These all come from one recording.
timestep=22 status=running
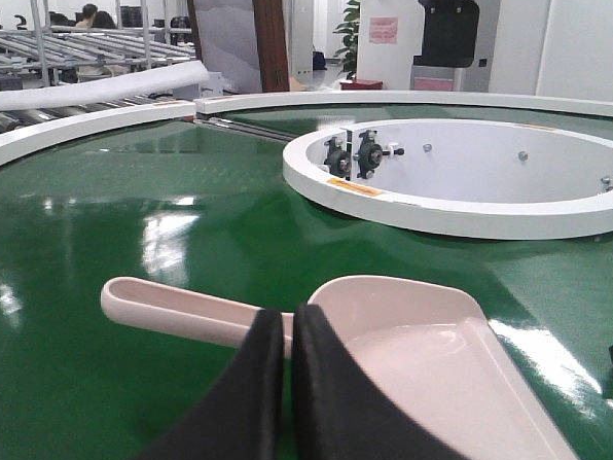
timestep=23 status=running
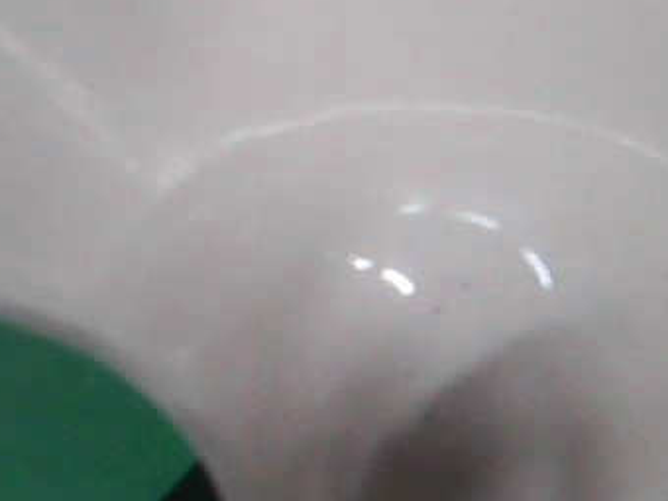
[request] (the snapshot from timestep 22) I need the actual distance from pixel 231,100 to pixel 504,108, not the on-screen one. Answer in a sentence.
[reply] I'd say 0.8 m.
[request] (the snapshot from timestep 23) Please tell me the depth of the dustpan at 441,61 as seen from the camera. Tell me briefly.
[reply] Approximately 0.1 m.
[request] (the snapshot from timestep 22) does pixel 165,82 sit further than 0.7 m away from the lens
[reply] Yep
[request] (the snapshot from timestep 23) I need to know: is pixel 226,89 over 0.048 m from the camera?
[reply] Yep
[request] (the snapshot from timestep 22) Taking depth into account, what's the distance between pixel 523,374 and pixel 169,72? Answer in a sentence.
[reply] They're about 1.6 m apart.
